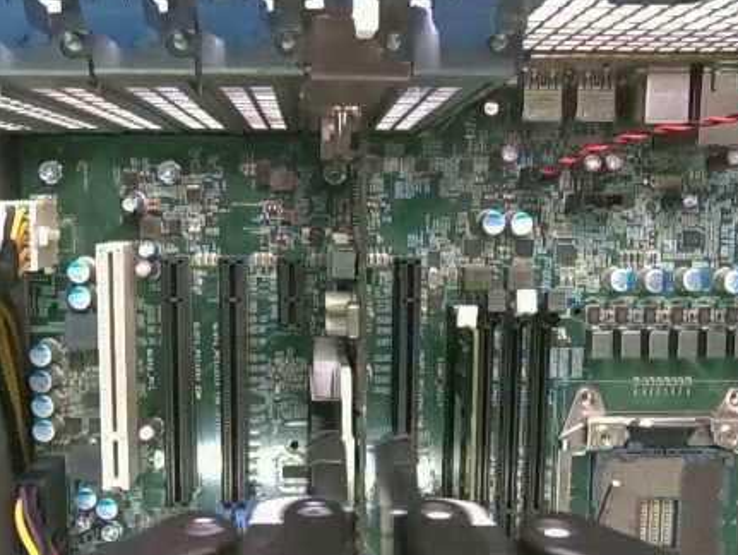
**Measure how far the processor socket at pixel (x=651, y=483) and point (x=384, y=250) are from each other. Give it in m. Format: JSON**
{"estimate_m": 0.132}

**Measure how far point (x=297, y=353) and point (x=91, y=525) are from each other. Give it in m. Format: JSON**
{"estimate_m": 0.098}

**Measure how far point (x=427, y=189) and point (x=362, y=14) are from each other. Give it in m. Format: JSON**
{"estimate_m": 0.122}

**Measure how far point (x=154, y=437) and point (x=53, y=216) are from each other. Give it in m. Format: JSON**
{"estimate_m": 0.086}

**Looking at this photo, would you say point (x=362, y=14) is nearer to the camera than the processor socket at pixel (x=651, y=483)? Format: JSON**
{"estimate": true}

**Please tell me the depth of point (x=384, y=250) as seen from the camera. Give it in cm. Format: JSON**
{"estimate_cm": 24.1}

